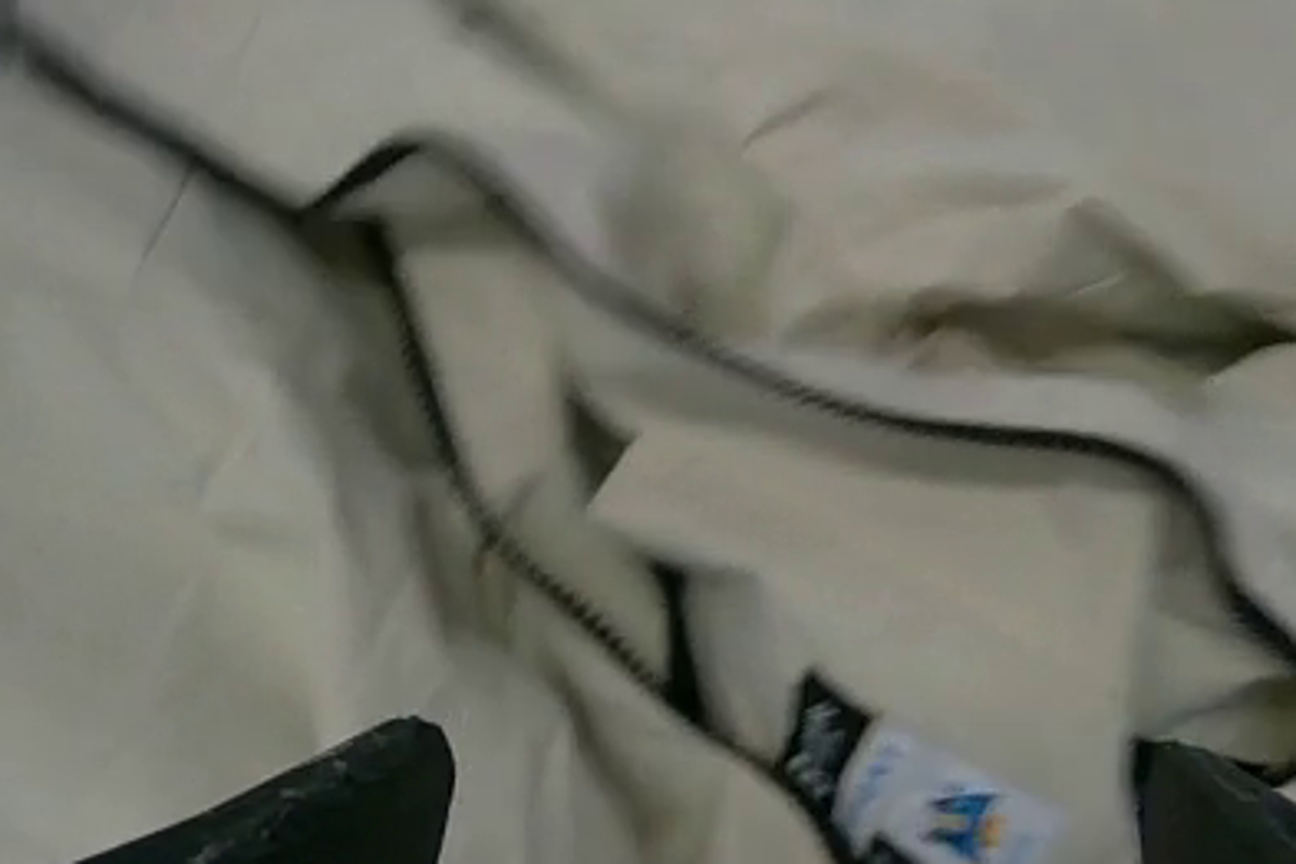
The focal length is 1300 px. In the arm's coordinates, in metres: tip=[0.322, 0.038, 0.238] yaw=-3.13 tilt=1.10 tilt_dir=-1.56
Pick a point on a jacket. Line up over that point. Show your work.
Jacket: pixel (545, 403)
Where the gripper would land: (817, 828)
Gap right in the image ≈ -0.059 m
Gap up in the image ≈ 0.090 m
Image right, in the arm's axes = (cos(yaw), sin(yaw)) = (cos(-3.13), sin(-3.13)) = (-1.000, -0.012)
Image up, in the arm's axes = (-sin(yaw), cos(yaw)) = (0.012, -1.000)
Move = gap right × image right + gap up × image up = -0.059 × (-1.000, -0.012) + 0.090 × (0.012, -1.000) = (0.060, -0.089) m
Goal = tip + move = (0.322, 0.038) + (0.060, -0.089) = (0.382, -0.051) m
Distance to move = √(0.060² + (-0.089)²) = 0.107 m
Already lined up (within 0.02 m)? 0.107 ≥ 0.02, so no
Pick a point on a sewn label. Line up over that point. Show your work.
Sewn label: pixel (948, 842)
Where the gripper would land: (817, 828)
Gap right in the image ≈ 0.029 m
Gap up in the image ≈ -0.003 m
Image right, in the arm's axes = (cos(yaw), sin(yaw)) = (cos(-3.13), sin(-3.13)) = (-1.000, -0.012)
Image up, in the arm's axes = (-sin(yaw), cos(yaw)) = (0.012, -1.000)
Move = gap right × image right + gap up × image up = 0.029 × (-1.000, -0.012) + (-0.003) × (0.012, -1.000) = (-0.029, 0.003) m
Goal = tip + move = (0.322, 0.038) + (-0.029, 0.003) = (0.293, 0.041) m
Distance to move = √((-0.029)² + 0.003²) = 0.029 m
Already lined up (within 0.02 m)? 0.029 ≥ 0.02, so no
